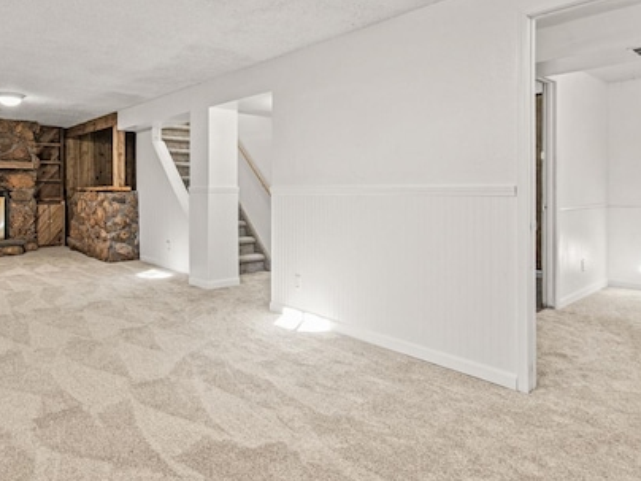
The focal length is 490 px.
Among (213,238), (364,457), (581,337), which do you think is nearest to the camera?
(364,457)

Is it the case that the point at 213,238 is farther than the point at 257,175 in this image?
No

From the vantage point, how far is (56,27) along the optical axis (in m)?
3.11

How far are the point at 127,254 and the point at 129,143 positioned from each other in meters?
1.78

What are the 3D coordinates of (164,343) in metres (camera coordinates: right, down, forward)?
(-1.05, 0.68, 3.26)

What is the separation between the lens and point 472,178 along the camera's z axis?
2882mm

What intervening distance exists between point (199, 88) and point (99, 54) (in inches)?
51.0

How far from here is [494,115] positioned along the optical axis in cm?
275

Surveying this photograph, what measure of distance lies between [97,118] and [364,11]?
5677 mm

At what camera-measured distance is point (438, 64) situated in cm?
294

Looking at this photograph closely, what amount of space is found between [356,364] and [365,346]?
371 millimetres

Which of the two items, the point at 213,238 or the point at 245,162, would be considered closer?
the point at 213,238

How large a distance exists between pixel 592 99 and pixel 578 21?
7.27 feet

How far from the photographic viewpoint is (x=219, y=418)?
2.27 m

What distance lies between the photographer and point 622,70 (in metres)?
4.85

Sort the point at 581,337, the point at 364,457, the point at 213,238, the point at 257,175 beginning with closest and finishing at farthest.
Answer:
1. the point at 364,457
2. the point at 581,337
3. the point at 213,238
4. the point at 257,175

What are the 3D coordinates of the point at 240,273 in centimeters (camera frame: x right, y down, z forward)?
(-98, 39, 590)

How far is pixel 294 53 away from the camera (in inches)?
151

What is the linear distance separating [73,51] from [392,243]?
9.76 ft

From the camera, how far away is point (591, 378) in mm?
2982

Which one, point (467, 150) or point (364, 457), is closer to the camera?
point (364, 457)

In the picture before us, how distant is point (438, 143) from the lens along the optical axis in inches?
118

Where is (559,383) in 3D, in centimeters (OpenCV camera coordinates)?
(126, 74, 290)
